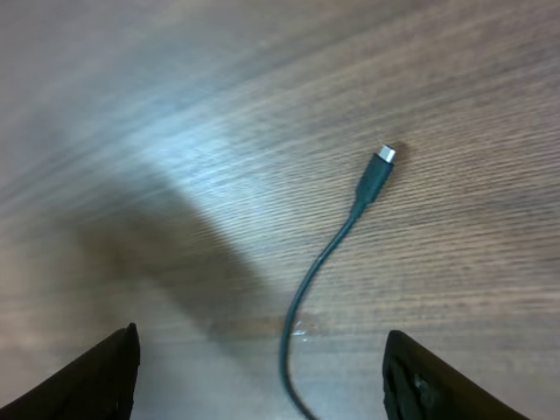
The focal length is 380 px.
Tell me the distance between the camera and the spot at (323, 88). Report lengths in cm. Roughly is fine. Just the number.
20

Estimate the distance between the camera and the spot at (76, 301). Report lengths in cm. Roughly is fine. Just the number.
31

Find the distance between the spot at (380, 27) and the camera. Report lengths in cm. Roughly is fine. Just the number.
19

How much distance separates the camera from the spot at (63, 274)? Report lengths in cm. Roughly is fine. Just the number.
31

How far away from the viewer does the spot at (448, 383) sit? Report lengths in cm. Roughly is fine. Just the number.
7

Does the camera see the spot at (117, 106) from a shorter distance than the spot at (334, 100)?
No

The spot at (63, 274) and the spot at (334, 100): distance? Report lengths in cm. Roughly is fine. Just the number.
26

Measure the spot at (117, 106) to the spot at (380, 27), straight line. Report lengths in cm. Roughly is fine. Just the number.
18

